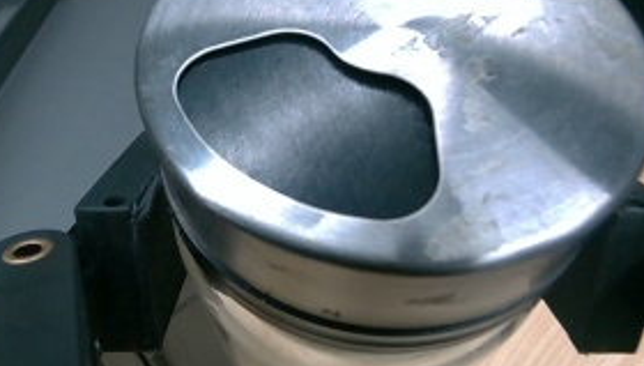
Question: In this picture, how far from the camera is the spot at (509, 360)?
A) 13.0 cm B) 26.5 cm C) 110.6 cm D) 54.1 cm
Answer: B

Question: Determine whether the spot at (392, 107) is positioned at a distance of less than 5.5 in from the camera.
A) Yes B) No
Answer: A

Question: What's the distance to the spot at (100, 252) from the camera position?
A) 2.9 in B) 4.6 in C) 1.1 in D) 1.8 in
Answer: A

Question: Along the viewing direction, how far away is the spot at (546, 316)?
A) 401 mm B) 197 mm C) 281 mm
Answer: C

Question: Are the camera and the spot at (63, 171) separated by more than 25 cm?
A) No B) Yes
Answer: A

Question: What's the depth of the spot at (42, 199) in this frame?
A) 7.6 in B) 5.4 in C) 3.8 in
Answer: A

